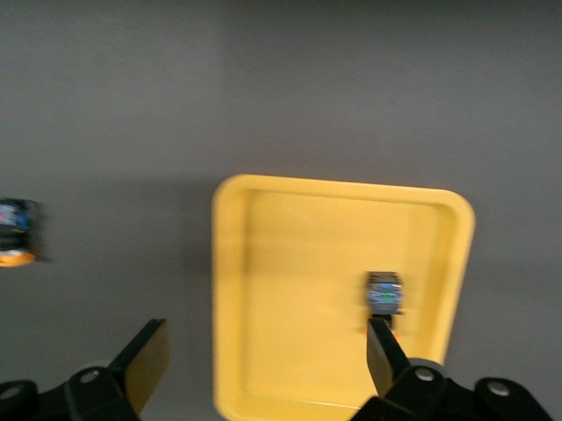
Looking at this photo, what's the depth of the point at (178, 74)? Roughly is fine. 349 millimeters
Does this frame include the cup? no
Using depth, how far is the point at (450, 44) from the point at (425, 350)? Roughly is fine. 336 millimeters
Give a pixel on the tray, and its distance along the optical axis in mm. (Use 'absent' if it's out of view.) (263, 263), 397 millimeters
